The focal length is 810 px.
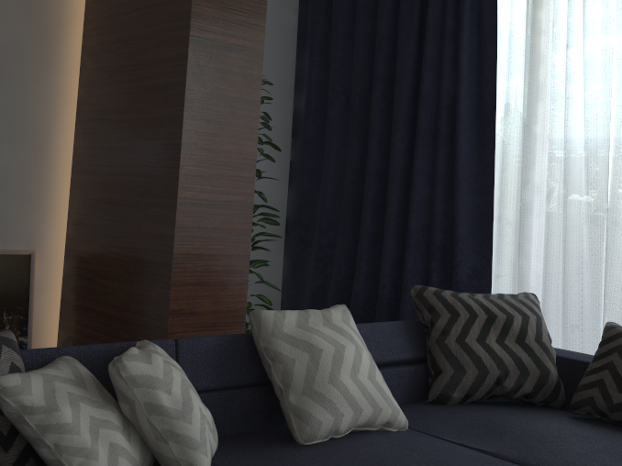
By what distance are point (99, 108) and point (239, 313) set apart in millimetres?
1319

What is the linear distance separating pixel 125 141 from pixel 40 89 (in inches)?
29.3

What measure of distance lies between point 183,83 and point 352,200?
1.75 meters

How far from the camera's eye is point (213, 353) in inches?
105

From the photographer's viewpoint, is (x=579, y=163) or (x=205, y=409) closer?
(x=205, y=409)

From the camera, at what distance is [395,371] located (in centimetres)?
324

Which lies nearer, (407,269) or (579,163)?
(579,163)

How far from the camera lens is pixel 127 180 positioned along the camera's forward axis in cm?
397

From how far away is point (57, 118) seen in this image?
14.6ft

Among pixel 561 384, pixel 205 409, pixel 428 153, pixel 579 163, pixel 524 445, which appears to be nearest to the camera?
pixel 205 409

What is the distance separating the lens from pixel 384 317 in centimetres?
487

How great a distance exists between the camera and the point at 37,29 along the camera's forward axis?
4.31 meters

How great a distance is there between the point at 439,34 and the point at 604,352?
2.16m

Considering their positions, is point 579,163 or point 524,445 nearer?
point 524,445

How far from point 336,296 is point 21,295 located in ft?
6.23

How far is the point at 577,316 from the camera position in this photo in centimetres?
413

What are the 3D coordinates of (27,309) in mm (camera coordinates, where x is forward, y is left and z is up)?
(4390, 1543, -417)

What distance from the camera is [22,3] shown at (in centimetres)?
424

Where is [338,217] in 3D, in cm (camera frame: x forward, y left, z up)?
(520, -18, 10)

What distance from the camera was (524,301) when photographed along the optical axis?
3.52m

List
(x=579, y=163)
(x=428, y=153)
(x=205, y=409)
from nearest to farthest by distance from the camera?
(x=205, y=409)
(x=579, y=163)
(x=428, y=153)

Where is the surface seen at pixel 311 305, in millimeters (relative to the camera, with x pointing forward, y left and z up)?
(5339, 0, -467)

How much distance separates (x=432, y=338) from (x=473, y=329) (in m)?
0.17
